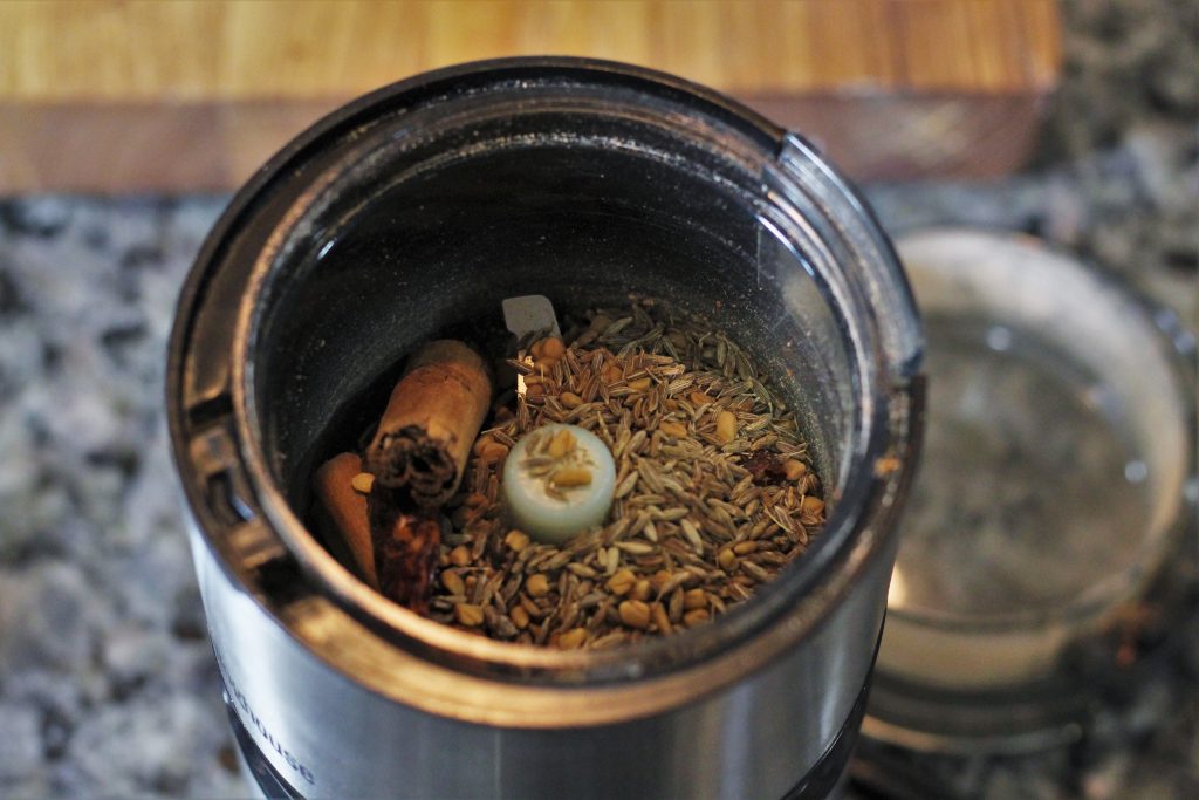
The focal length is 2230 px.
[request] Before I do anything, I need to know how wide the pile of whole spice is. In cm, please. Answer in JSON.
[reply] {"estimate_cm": 4.9}
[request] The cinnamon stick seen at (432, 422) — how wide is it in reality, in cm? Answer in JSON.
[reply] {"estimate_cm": 1.1}
